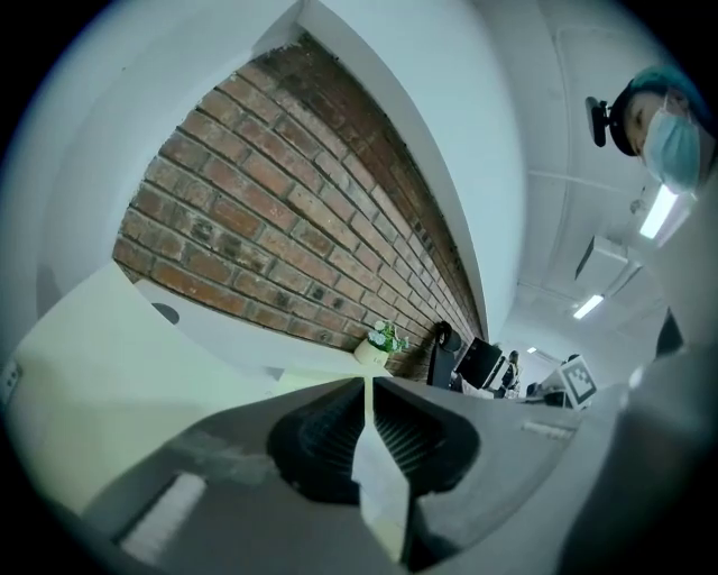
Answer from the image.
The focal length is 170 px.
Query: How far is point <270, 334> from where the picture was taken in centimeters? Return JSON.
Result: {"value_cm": 40.2}
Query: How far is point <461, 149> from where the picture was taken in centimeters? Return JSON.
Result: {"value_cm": 41.4}
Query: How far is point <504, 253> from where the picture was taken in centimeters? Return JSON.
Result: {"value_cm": 109.0}
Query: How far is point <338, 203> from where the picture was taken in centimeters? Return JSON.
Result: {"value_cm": 41.8}
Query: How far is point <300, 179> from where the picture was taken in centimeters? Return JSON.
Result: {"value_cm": 34.0}
